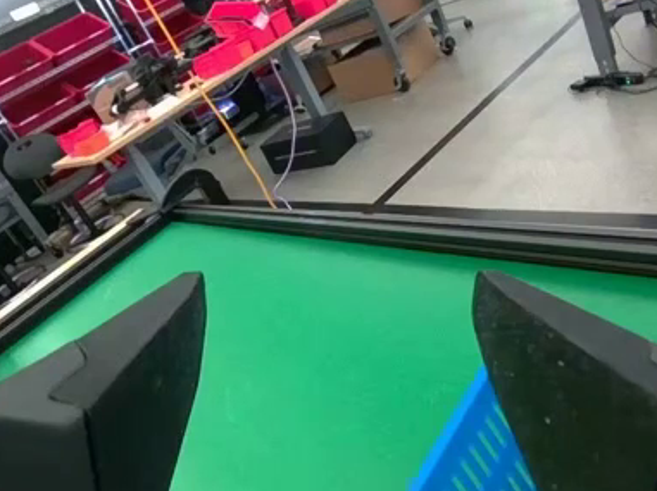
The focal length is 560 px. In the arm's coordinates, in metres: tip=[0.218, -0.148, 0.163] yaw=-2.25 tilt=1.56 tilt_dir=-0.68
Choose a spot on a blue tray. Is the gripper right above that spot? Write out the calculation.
Blue tray: at (475, 472)
Spot straight below the gripper: below the image
Error right in the image ≈ 0.002 m
Error up in the image ≈ 0.056 m
Image right, in the arm's axes = (cos(yaw), sin(yaw)) = (cos(-2.25), sin(-2.25)) = (-0.628, -0.778)
Image up, in the arm's axes = (-sin(yaw), cos(yaw)) = (0.778, -0.628)
Move = error right × image right + error up × image up = 0.002 × (-0.628, -0.778) + 0.056 × (0.778, -0.628) = (0.042, -0.037) m
Target = tip + move = (0.218, -0.148) + (0.042, -0.037) = (0.260, -0.185) m
Length of the move = √(0.042² + (-0.037)²) = 0.056 m
Lined up (within 0.02 m)? 0.056 ≥ 0.02, so no
